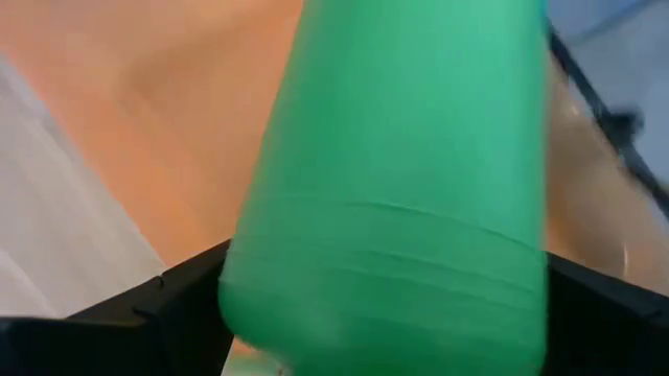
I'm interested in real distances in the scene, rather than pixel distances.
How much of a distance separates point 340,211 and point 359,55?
32mm

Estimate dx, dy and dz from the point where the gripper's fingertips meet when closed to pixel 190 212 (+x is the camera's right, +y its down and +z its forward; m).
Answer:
(-0.087, -0.007, 0.068)

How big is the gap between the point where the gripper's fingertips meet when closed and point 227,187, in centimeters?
10.3

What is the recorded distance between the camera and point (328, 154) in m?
0.07

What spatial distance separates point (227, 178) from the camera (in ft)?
0.60

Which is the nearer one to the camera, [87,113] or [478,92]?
[478,92]

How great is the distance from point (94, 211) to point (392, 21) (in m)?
0.17

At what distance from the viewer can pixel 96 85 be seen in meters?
0.18

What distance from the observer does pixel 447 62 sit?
0.07 meters

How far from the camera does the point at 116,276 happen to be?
167 mm

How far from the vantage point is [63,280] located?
0.16 m

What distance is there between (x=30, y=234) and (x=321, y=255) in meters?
0.17

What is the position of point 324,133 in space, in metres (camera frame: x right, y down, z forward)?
(-0.002, -0.011, 0.066)

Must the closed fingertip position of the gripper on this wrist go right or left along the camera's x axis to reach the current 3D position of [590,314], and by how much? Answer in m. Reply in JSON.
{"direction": "right", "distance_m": 0.041}

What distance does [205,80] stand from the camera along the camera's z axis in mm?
188

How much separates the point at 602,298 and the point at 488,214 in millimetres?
29

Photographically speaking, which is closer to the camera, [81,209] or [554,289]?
[554,289]

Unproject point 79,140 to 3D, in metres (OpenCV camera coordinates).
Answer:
(-0.130, -0.025, 0.170)

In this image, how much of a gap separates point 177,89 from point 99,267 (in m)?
0.10

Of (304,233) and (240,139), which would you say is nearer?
(304,233)

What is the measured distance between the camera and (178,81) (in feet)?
0.61

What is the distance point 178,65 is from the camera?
0.610ft

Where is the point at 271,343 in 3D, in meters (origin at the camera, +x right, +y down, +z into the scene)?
(-0.012, 0.029, 0.063)

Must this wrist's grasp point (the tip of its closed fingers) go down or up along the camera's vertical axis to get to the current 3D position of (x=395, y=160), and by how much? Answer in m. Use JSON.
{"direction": "up", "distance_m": 0.024}

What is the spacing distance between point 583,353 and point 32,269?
0.21 meters
